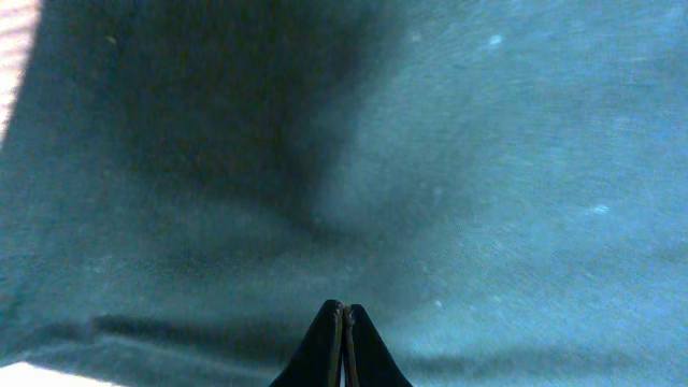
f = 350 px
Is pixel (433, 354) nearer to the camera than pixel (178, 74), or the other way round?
Pixel (178, 74)
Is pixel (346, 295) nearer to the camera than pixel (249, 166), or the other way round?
Pixel (249, 166)
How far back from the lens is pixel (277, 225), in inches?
4.6 inches
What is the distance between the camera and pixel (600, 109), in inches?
4.1 inches
